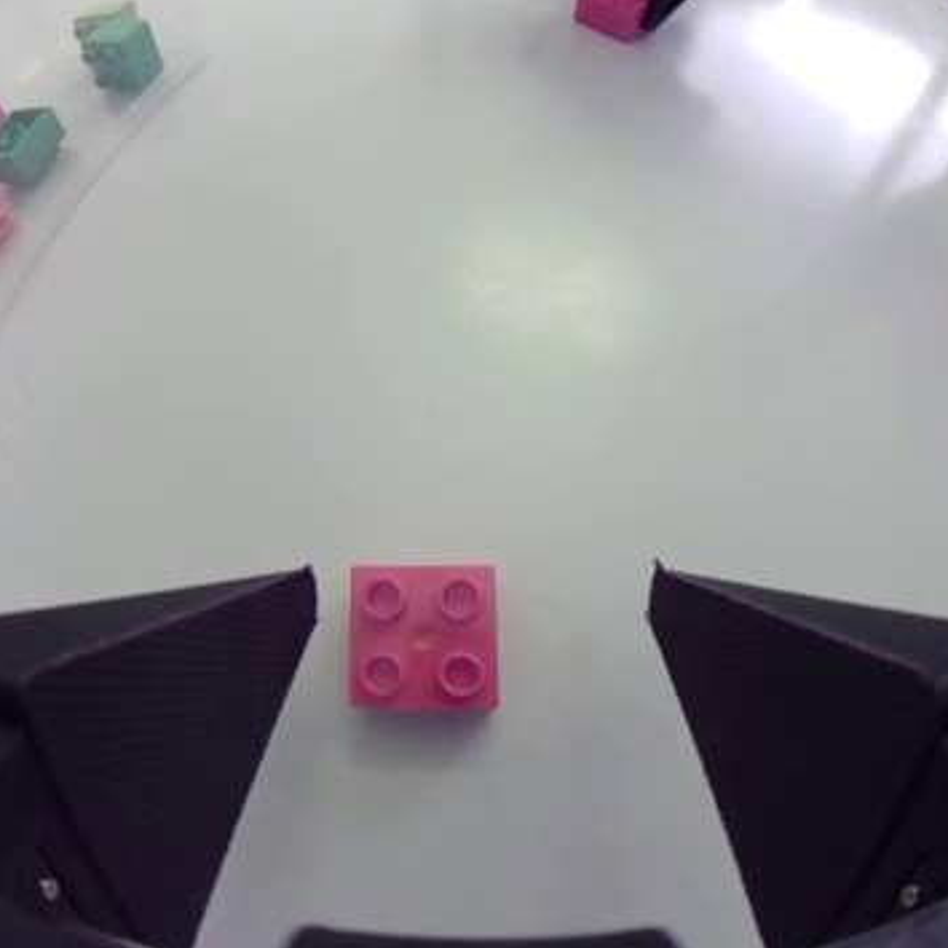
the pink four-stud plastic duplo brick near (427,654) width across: 3.1 centimeters
